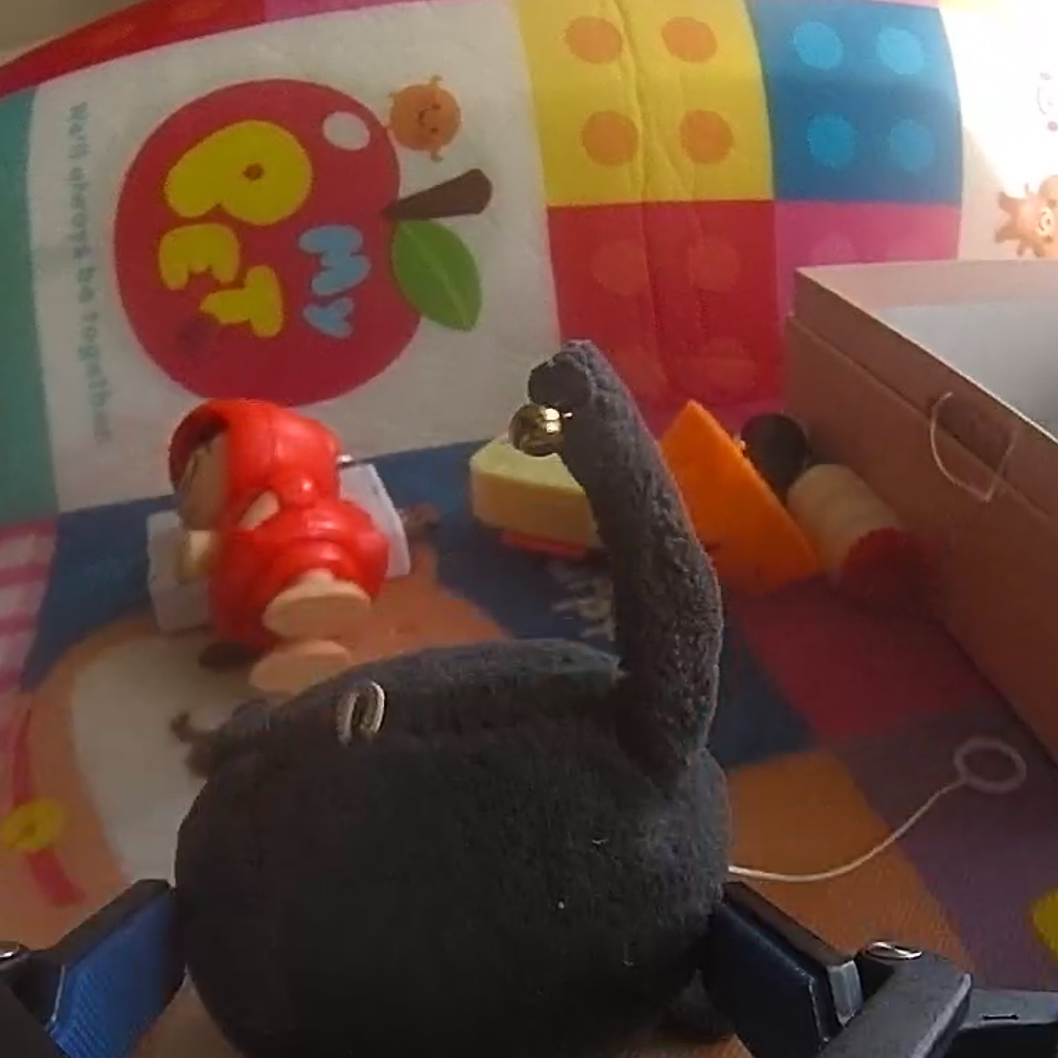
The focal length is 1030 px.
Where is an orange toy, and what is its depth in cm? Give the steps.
Pixel: (757, 549)
Endpoints: (671, 426), (782, 584)
Apparent size = sqrt((782 - 671)**2 + (584 - 426)**2) = 193 px
Actual size ~ 5.2 cm
Distance = focal length * actual size / apparent size = 1030 * 5.2 / 193 = 27.8 cm
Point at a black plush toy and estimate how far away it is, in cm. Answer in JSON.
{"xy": [449, 872], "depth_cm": 12.0}
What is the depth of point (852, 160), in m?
0.378
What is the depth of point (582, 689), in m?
0.122
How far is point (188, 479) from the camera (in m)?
0.276
